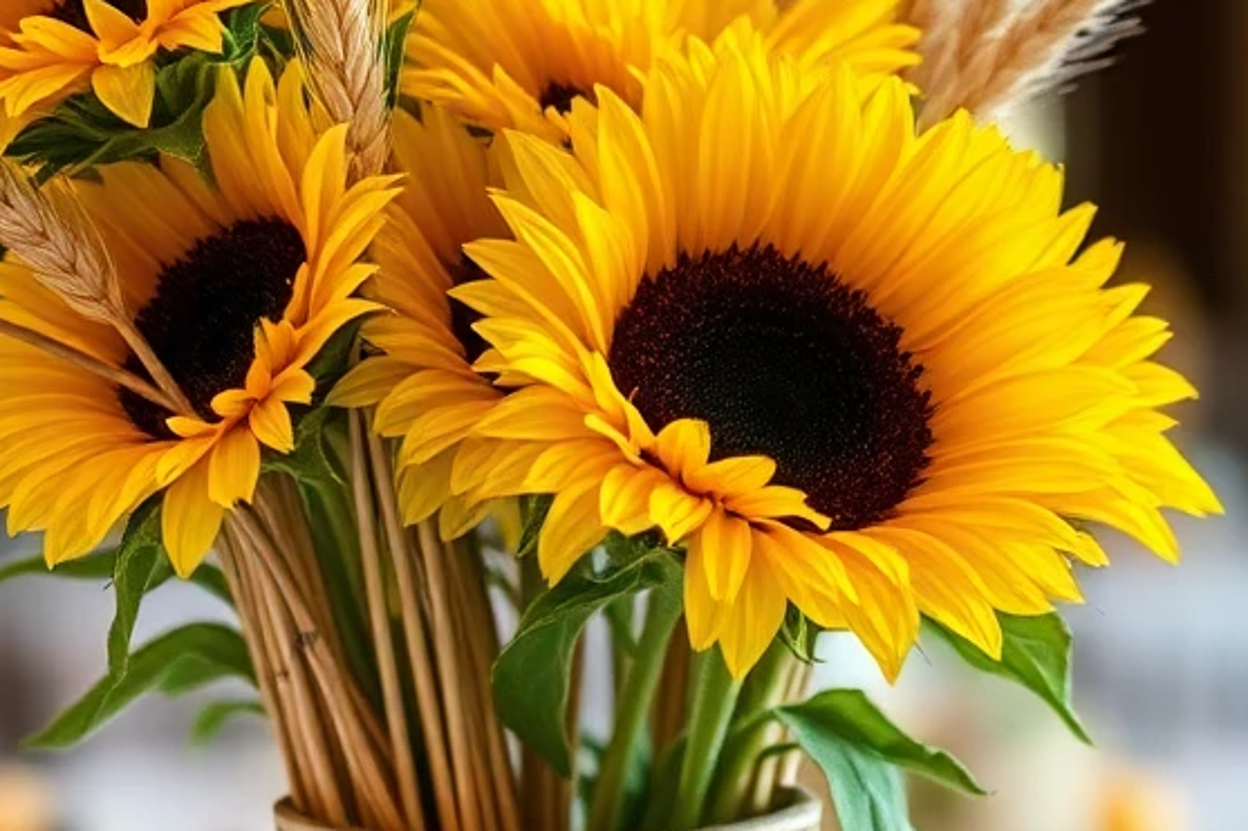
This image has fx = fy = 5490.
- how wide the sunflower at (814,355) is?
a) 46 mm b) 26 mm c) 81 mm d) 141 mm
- d
